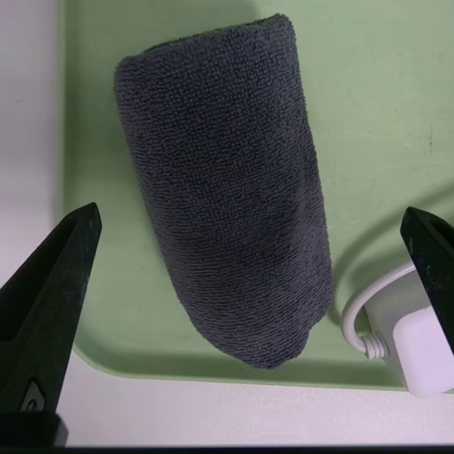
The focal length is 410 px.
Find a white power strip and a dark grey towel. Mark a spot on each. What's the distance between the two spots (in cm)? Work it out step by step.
White power strip: pixel (402, 317), depth ≈ 17.4 cm
Dark grey towel: pixel (209, 90), depth ≈ 11.9 cm
Gap across the image ≈ 11.3 cm
Depth gap = 17.4 − 11.9 = 5.5 cm
Straight-line distance = √(gap across the image² + depth gap²) = √(11.3² + 5.5²) = 12.6 cm
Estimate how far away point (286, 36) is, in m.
0.129
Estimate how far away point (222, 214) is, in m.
0.132
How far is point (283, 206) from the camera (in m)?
0.141
